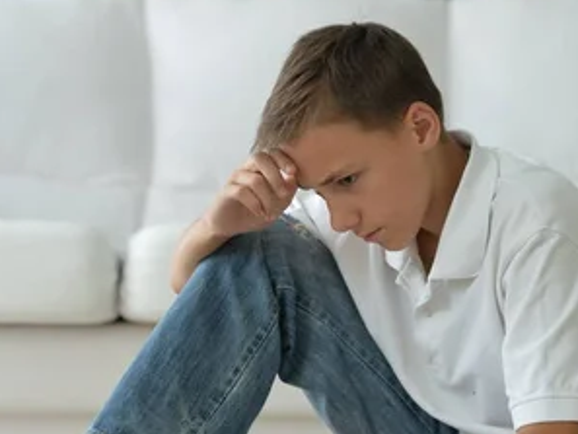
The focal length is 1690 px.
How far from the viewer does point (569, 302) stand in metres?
1.42

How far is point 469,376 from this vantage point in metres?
1.53

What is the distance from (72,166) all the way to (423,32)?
28.3 inches

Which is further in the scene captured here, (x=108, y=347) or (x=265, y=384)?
(x=108, y=347)

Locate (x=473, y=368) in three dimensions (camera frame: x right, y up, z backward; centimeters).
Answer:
(17, -14, -152)

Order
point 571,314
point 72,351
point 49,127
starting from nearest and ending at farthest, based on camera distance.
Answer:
1. point 571,314
2. point 72,351
3. point 49,127

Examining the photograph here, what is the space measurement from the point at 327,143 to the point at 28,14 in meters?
1.91

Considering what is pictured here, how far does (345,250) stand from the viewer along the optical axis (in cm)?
160

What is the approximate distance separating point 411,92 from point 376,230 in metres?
0.12

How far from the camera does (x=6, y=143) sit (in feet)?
10.3

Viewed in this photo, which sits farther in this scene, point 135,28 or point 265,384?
point 135,28

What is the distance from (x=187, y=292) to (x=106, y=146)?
1671 mm

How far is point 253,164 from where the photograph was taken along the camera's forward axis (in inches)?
58.5

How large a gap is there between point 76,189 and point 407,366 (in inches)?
66.0

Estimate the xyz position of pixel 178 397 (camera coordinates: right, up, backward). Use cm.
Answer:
(-10, -16, -149)

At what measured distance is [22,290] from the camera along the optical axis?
240 centimetres

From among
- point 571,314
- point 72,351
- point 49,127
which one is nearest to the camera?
point 571,314

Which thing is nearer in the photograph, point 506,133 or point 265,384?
point 265,384

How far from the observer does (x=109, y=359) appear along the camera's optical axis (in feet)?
8.06

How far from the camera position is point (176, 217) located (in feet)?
10.2

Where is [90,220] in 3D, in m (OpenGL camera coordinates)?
(-0.37, -0.01, -3.10)

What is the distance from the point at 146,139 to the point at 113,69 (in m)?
0.15

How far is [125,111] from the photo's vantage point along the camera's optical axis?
3210 millimetres
